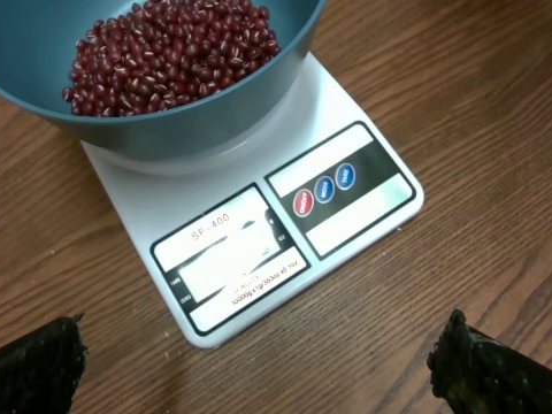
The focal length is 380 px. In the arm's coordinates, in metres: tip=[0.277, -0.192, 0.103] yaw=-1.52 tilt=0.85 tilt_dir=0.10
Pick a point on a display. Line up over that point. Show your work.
Display: pixel (230, 257)
Where the gripper would land: (275, 352)
Gap right in the image: about -0.024 m
Gap up in the image: about 0.047 m
Image right, in the arm's axes = (cos(yaw), sin(yaw)) = (cos(-1.52), sin(-1.52)) = (0.051, -0.999)
Image up, in the arm's axes = (-sin(yaw), cos(yaw)) = (0.999, 0.051)
Move = gap right * image right + gap up * image up = -0.024 * (0.051, -0.999) + 0.047 * (0.999, 0.051) = (0.046, 0.026) m
Target = tip + move = (0.277, -0.192) + (0.046, 0.026) = (0.323, -0.166) m
Length of the move = sqrt(0.046^2 + 0.026^2) = 0.053 m
Lined up before the move (within 0.02 m)? 0.053 >= 0.02, so no
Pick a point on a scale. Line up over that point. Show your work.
Scale: pixel (250, 214)
Where the gripper would land: (275, 352)
Gap right in the image: about -0.013 m
Gap up in the image: about 0.071 m
Image right, in the arm's axes = (cos(yaw), sin(yaw)) = (cos(-1.52), sin(-1.52)) = (0.051, -0.999)
Image up, in the arm's axes = (-sin(yaw), cos(yaw)) = (0.999, 0.051)
Move = gap right * image right + gap up * image up = -0.013 * (0.051, -0.999) + 0.071 * (0.999, 0.051) = (0.070, 0.017) m
Target = tip + move = (0.277, -0.192) + (0.070, 0.017) = (0.347, -0.175) m
Length of the move = sqrt(0.070^2 + 0.017^2) = 0.072 m
Lined up before the move (within 0.02 m)? 0.072 >= 0.02, so no
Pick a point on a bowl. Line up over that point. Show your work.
Bowl: pixel (17, 35)
Where the gripper would land: (275, 352)
Gap right in the image: about -0.128 m
Gap up in the image: about 0.147 m
Image right, in the arm's axes = (cos(yaw), sin(yaw)) = (cos(-1.52), sin(-1.52)) = (0.051, -0.999)
Image up, in the arm's axes = (-sin(yaw), cos(yaw)) = (0.999, 0.051)
Move = gap right * image right + gap up * image up = -0.128 * (0.051, -0.999) + 0.147 * (0.999, 0.051) = (0.140, 0.135) m
Target = tip + move = (0.277, -0.192) + (0.140, 0.135) = (0.417, -0.057) m
Length of the move = sqrt(0.140^2 + 0.135^2) = 0.194 m
Lined up before the move (within 0.02 m)? 0.194 >= 0.02, so no
